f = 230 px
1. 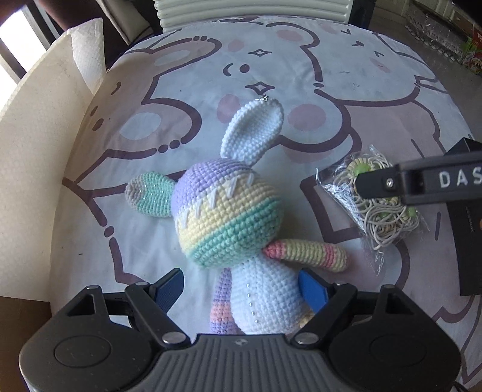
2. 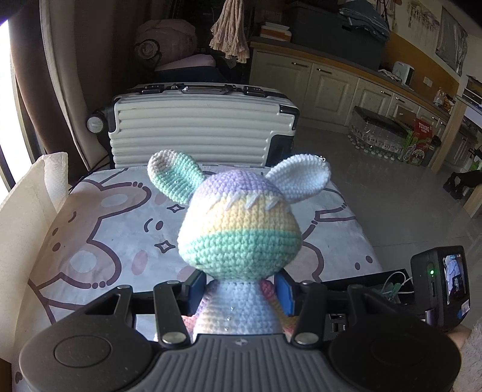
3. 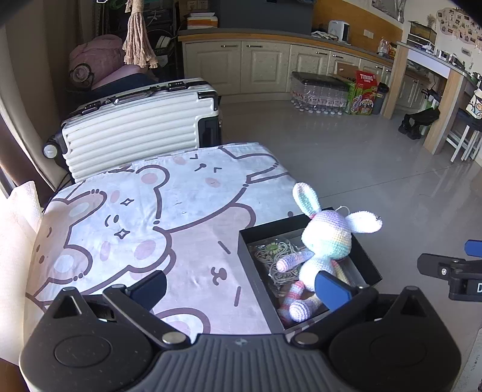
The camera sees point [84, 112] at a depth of 19.0in.
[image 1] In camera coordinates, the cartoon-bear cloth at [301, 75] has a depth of 10.2in.
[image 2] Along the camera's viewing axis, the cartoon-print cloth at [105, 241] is 14.6in out.
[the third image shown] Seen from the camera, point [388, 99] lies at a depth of 54.9in.
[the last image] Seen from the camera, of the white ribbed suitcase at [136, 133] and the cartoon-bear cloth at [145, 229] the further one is the white ribbed suitcase.
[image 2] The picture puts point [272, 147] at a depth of 21.9in.
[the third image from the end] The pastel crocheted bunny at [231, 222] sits 5.3in from the camera.
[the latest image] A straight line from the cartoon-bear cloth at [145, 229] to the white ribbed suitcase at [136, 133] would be 11.3in long.
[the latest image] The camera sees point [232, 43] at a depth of 41.3in.
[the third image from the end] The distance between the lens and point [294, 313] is 5.2in.
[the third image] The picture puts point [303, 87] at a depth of 47.1in.
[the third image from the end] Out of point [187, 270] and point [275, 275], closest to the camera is point [275, 275].
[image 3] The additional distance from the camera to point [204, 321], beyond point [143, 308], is 10.0in.
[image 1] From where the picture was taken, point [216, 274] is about 7.6in away.
